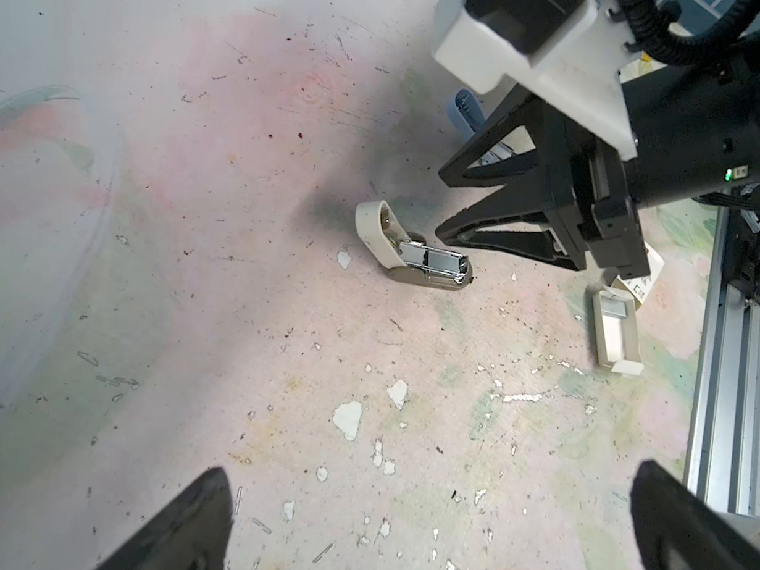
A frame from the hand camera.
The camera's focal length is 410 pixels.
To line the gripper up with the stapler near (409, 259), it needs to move 10 mm to the left.
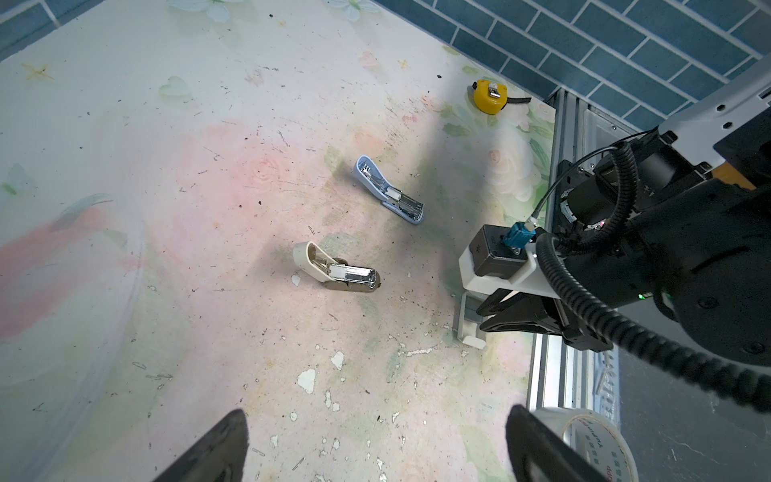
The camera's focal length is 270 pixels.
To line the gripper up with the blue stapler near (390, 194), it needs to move 24 mm to the right.
